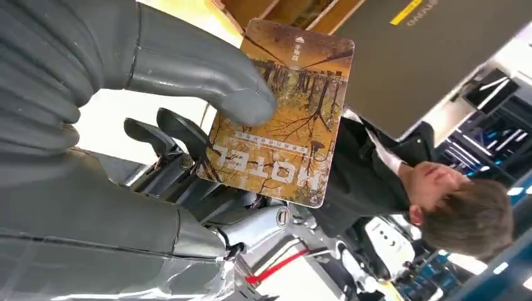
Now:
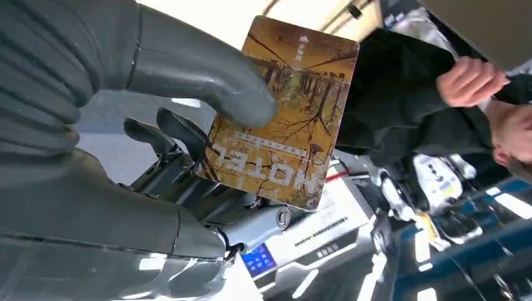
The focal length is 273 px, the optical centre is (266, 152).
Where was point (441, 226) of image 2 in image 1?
[406, 294]
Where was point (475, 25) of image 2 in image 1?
[367, 107]
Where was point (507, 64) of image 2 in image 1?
[394, 133]
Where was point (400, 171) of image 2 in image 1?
[355, 240]
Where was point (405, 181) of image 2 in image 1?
[362, 250]
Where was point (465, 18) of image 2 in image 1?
[360, 103]
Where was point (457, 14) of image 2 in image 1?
[354, 100]
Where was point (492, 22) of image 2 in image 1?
[377, 105]
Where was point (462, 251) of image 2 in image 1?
out of view
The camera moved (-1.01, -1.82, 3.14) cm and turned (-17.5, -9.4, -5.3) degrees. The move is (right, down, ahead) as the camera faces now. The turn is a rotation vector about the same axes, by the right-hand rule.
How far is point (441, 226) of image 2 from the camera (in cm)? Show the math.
Same point in image 1: (406, 294)
Lens distortion: small
With the camera's turn undone = (406, 294) rotated by (17.5, 9.4, 5.3) degrees = (438, 222)
Disparity in y = 222 - 226 = -4 px, too small to triangulate
Estimated depth ≈ 180.1 cm
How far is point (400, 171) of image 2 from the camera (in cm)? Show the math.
Same point in image 1: (355, 240)
Lens distortion: small
With the camera's turn undone = (355, 240) rotated by (17.5, 9.4, 5.3) degrees = (396, 166)
Disparity in y = 166 - 171 = -5 px, too small to triangulate
Estimated depth ≈ 181.9 cm
